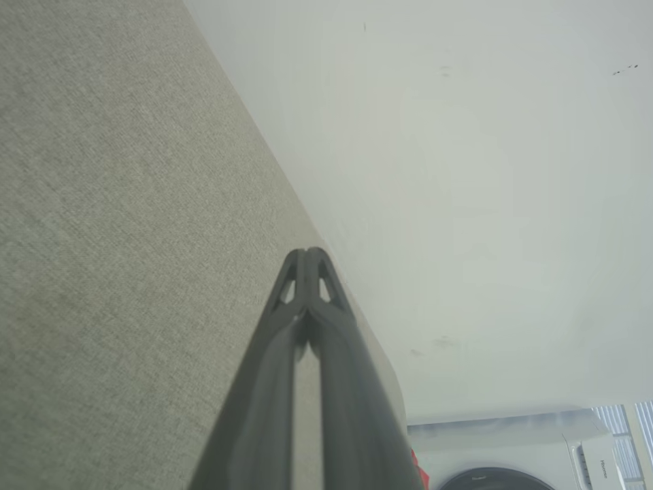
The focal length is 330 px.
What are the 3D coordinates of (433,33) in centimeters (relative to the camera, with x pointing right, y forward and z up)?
(16.0, 48.4, 31.6)

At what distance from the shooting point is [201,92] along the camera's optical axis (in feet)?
0.98

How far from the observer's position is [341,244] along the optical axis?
0.74 metres

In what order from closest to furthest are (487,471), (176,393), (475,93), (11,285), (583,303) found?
(11,285) → (176,393) → (475,93) → (583,303) → (487,471)

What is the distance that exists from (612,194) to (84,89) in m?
0.83

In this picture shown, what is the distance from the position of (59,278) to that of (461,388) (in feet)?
3.96

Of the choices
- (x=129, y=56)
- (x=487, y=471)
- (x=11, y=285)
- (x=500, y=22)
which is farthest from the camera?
(x=487, y=471)

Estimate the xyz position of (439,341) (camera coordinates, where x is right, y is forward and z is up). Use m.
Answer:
(0.317, 0.951, -0.271)

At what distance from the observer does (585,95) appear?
20.73 inches

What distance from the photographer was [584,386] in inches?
41.47

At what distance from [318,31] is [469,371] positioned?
3.304 feet

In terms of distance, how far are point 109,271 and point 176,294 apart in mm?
44

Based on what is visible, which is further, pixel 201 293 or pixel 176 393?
pixel 201 293

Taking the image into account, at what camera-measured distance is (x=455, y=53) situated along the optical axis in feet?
1.64

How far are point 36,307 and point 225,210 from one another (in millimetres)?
155

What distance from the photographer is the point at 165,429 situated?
0.18 meters

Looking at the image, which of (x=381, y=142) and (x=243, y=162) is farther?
(x=381, y=142)

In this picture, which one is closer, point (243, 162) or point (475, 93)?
point (243, 162)

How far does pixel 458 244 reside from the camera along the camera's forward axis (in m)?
0.73

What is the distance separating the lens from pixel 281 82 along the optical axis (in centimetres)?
53.8

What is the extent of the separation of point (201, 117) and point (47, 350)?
0.707 feet

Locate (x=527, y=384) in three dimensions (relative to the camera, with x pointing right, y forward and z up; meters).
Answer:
(0.643, 1.071, -0.448)

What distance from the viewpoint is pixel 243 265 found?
27.8 cm
